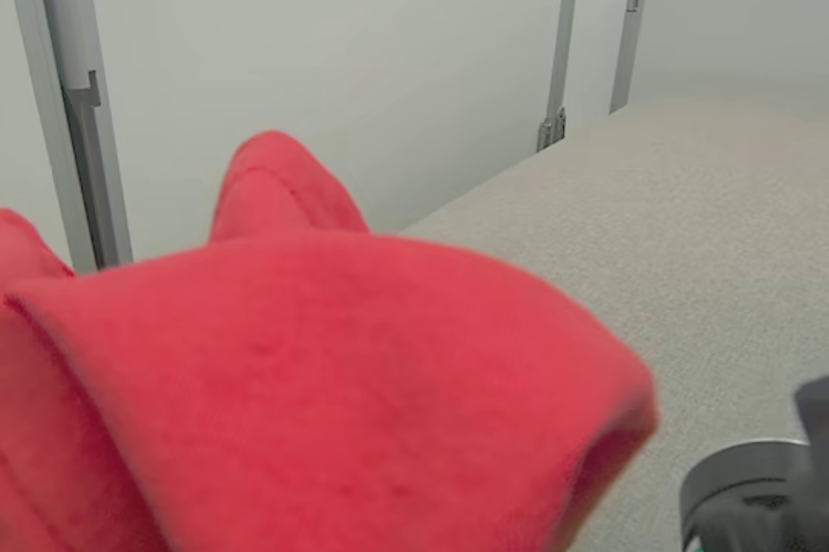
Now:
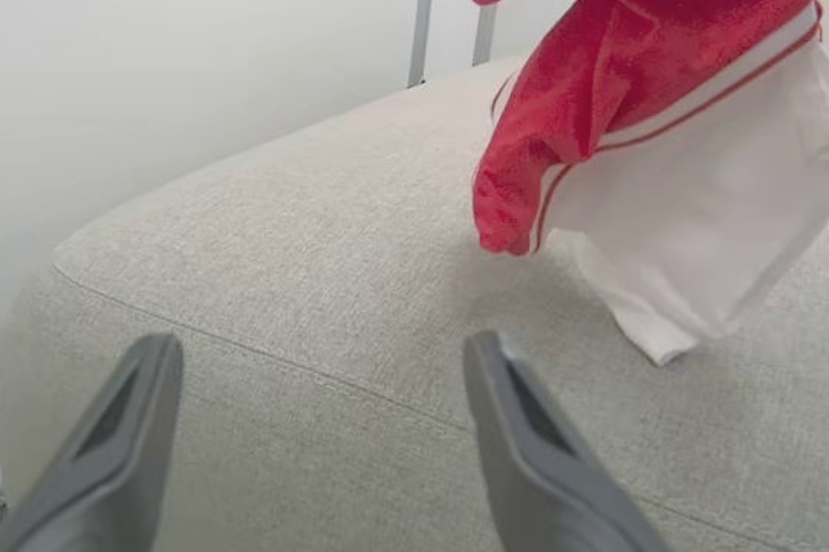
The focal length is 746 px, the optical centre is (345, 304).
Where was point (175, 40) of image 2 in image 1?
[326, 115]
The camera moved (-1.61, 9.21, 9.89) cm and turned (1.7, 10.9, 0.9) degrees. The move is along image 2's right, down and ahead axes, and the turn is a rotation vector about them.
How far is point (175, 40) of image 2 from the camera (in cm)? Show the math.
Same point in image 1: (326, 115)
Lens distortion: small
Corrected for the turn = (326, 115) rotated by (-1.7, -10.9, -0.9) degrees = (179, 136)
Disparity in y = 136 - 40 = 96 px
Pixels from centre = 136 - 304 = -168 px
Depth = (focal length × move down - pixels from centre × move ahead) / disparity = (746 × 9.21 - (-168) × 9.89) / 96 = (6870.66 - (-1661.52)) / 96 = 8532.18 / 96 = 88.9 cm
